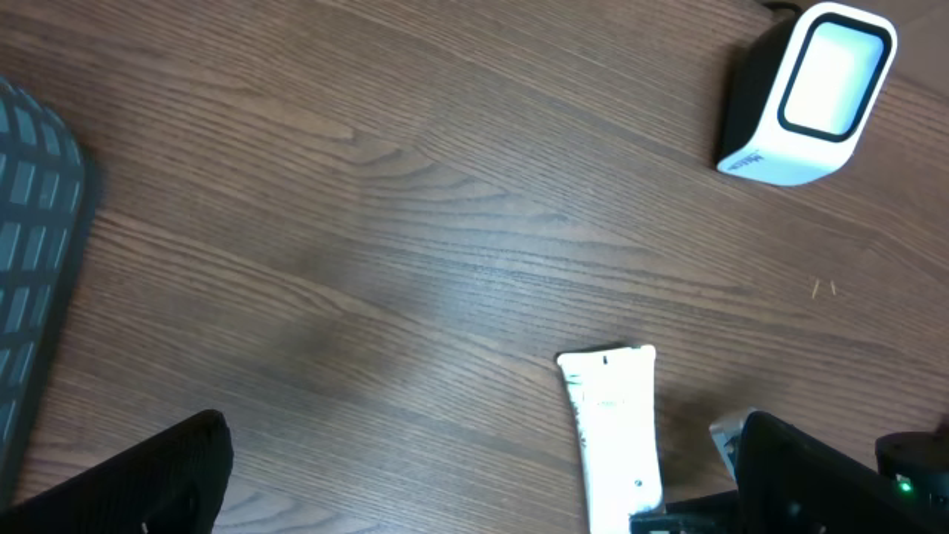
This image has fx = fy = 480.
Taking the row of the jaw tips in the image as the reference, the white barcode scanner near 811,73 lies above it.
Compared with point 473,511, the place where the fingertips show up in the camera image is higher.
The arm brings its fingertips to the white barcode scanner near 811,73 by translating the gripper 25.4 centimeters to the right, 4.6 centimeters up and 31.8 centimeters forward.
